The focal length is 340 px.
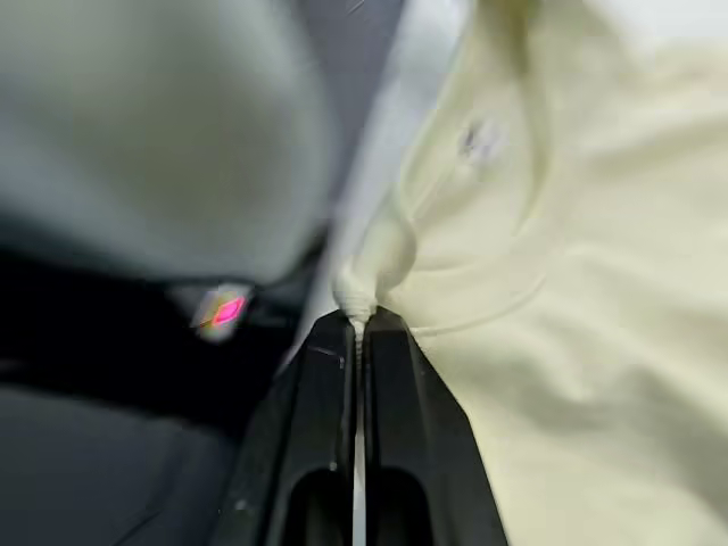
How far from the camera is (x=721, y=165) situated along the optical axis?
16.8 cm

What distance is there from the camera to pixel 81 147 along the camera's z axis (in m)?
0.130

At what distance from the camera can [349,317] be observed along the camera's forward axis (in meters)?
0.082

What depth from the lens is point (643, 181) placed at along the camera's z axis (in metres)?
0.159

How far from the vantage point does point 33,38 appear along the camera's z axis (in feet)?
0.359

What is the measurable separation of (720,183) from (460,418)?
0.202 m

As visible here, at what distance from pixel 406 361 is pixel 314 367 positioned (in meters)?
0.018

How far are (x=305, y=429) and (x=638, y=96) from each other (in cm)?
22.1

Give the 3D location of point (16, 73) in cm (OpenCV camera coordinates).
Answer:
(-11.5, -7.2, 10.9)

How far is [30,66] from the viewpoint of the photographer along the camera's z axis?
4.37 inches

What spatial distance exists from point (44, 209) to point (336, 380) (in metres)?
0.146

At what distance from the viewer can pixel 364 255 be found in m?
0.089

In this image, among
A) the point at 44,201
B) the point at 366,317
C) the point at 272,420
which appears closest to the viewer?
the point at 272,420

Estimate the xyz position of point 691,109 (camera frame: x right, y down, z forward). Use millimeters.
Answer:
(167, -93, 173)

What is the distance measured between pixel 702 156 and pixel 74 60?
275mm

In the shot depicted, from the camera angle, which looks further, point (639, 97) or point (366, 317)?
point (639, 97)

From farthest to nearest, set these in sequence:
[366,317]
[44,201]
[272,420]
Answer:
[44,201] → [366,317] → [272,420]

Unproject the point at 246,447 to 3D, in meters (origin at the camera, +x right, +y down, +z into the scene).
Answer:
(-0.019, 0.025, 0.056)

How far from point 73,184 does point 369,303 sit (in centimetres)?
13.0

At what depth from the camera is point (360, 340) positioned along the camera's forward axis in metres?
0.076

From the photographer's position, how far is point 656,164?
0.542ft

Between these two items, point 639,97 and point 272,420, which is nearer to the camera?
point 272,420
